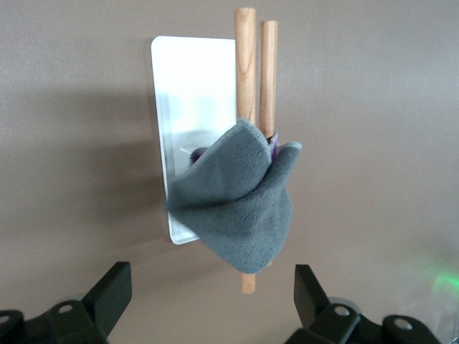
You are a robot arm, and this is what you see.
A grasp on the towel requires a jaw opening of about 0.119 m.
